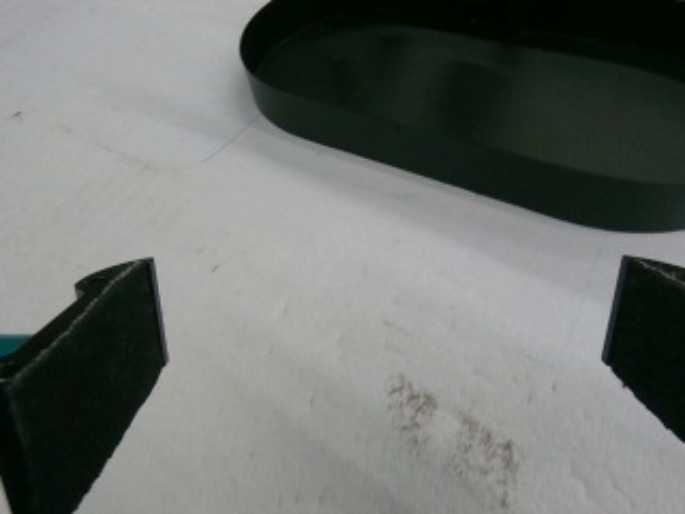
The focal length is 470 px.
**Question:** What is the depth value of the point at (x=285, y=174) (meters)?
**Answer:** 0.249 meters

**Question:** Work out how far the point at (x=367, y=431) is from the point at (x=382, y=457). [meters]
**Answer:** 0.010 meters

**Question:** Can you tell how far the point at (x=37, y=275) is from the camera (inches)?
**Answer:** 8.7 inches

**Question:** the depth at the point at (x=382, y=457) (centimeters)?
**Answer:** 15.8 centimeters

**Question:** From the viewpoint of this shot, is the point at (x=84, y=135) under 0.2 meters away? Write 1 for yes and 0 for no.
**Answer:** 0

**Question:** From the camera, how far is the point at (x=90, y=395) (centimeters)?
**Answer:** 6.8 centimeters

